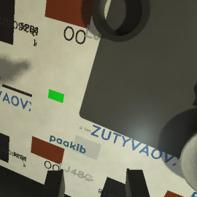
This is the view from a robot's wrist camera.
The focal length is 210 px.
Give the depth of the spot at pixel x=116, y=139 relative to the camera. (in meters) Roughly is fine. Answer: Maybe 0.52m.
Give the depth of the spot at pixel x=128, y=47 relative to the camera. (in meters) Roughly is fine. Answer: Maybe 0.42m.
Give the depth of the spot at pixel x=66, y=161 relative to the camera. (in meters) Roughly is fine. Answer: Maybe 0.59m.
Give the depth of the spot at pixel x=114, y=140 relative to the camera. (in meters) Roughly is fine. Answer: Maybe 0.52m.
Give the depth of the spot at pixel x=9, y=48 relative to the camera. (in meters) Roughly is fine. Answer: Maybe 0.50m.
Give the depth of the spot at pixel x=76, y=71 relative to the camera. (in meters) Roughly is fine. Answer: Maybe 0.48m.
